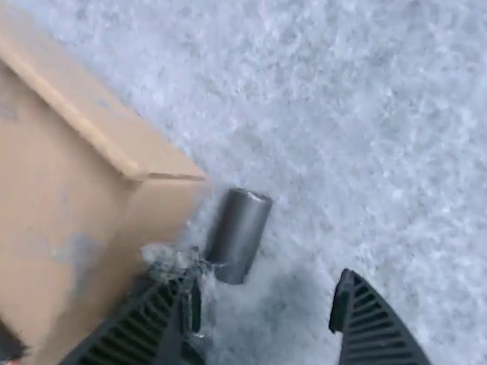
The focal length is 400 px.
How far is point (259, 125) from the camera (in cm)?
15.7
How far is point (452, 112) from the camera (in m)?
0.131
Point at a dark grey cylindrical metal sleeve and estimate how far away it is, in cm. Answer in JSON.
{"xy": [236, 234], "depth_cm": 14.5}
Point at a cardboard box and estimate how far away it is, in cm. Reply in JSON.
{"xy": [56, 182], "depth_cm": 19.9}
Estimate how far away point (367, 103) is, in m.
0.142
